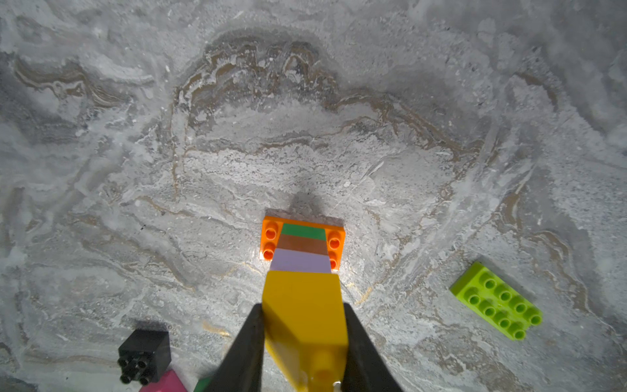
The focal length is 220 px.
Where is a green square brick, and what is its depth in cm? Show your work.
Pixel: (480, 289)
Endpoints: (462, 275), (528, 327)
Size in pixels = √((528 − 462)² + (327 − 275)²) = 84 px
Actual size ≈ 6.6 cm
Depth = focal length × actual size ÷ size in pixels = 220 × 6.6 ÷ 84 = 17.3 cm
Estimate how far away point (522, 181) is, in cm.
16.5
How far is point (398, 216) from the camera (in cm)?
17.3
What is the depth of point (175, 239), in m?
0.18
